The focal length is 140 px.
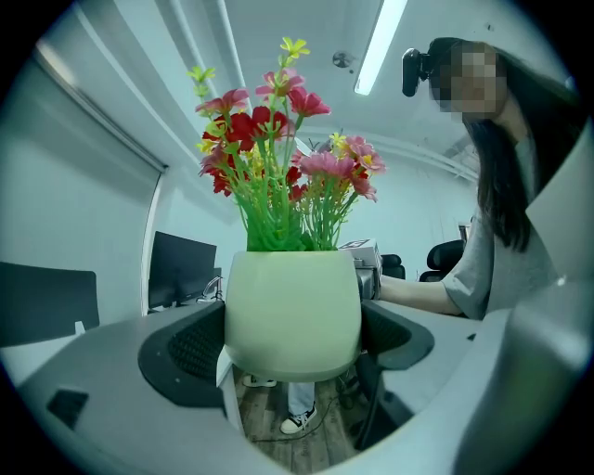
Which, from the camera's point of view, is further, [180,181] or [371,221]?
[371,221]

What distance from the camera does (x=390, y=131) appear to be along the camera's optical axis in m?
1.463

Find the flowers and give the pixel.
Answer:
[278, 139]

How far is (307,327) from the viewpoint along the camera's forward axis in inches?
2.24

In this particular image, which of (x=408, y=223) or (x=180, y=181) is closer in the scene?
(x=180, y=181)

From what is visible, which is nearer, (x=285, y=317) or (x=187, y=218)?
(x=285, y=317)

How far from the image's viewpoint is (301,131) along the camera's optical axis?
1.579 m

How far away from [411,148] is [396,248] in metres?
1.600

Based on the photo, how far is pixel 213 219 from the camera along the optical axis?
138.6 cm

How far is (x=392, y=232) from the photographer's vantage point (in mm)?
1679

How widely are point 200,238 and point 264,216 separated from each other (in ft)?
4.698

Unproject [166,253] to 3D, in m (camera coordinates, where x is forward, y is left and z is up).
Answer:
(0.542, 0.644, -0.085)

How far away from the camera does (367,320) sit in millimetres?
70

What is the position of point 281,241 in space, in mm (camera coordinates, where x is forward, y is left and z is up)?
(74, 8, -3)

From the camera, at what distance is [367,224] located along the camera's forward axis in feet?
5.542

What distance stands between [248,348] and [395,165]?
2.652 meters

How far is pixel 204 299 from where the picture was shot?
2.329ft

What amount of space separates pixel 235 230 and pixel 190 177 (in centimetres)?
85.8

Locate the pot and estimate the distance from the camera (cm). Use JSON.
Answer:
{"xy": [292, 312], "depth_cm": 5.8}
